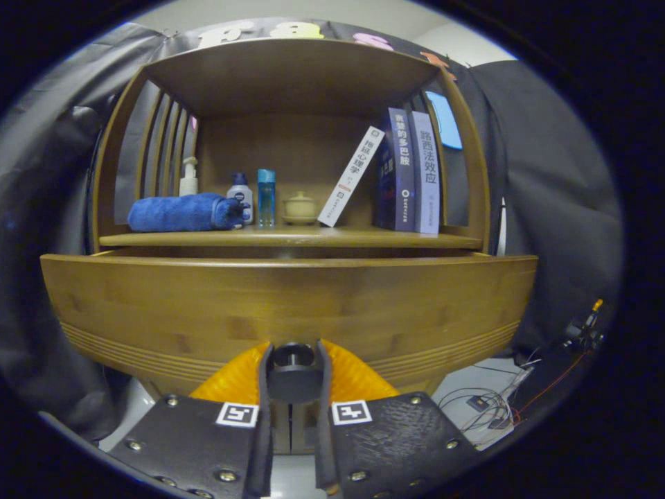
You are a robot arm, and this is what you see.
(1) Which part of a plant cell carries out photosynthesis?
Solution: The chloroplast
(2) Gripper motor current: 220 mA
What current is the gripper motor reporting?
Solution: 220 mA
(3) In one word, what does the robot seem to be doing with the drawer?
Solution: Opening
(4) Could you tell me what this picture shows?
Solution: A gripper holds the knob of a wooden cabinet's drawer, below a shelf with books, bottles, a rolled blue towel and a small lidded pot.
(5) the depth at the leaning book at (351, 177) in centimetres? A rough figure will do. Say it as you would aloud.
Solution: Forty centimetres
